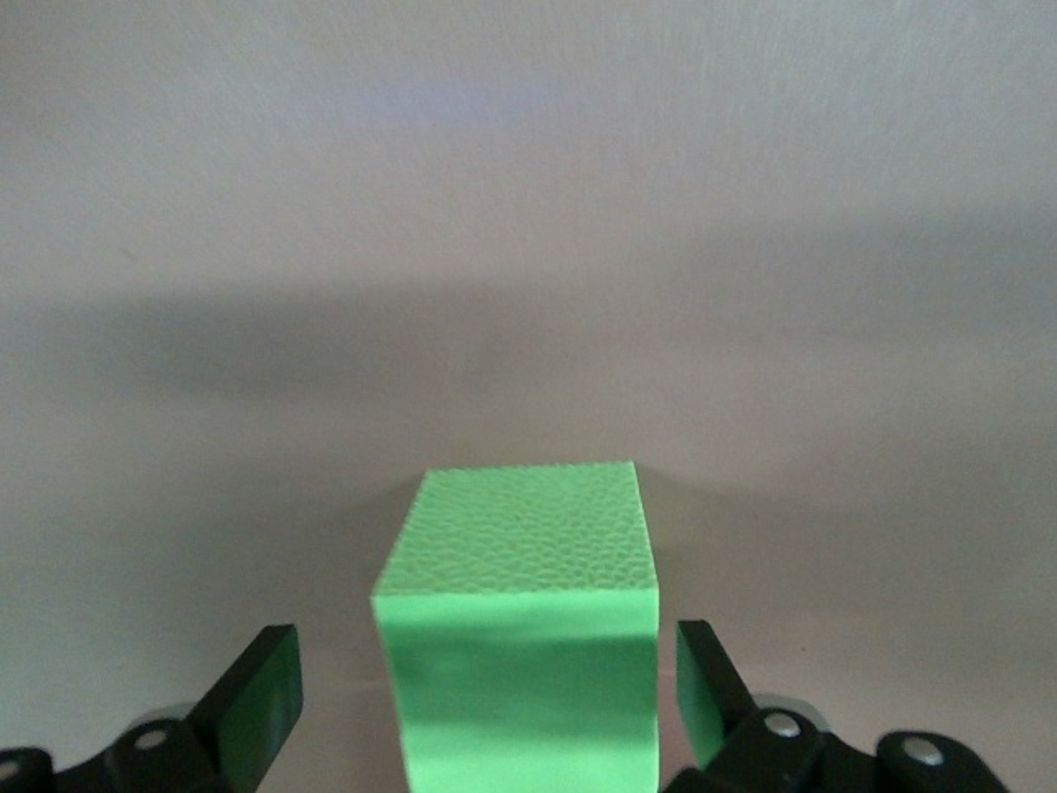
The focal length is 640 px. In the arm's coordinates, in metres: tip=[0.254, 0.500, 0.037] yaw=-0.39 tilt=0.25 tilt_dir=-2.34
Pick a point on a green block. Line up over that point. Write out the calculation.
Green block: at (519, 635)
Going straight down, the gripper lands at: (490, 631)
Gap right in the image ~ 0.011 m
Gap up in the image ~ 0.022 m
Image right, in the arm's axes = (cos(yaw), sin(yaw)) = (cos(-0.39), sin(-0.39)) = (0.925, -0.380)
Image up, in the arm's axes = (-sin(yaw), cos(yaw)) = (0.380, 0.925)
Move = gap right * image right + gap up * image up = 0.011 * (0.925, -0.380) + 0.022 * (0.380, 0.925) = (0.019, 0.016) m
Target = tip + move = (0.254, 0.500) + (0.019, 0.016) = (0.273, 0.516) m
Length of the move = sqrt(0.019**2 + 0.016**2) = 0.025 m
Lined up before the move (within 0.02 m)? 0.025 >= 0.02, so no
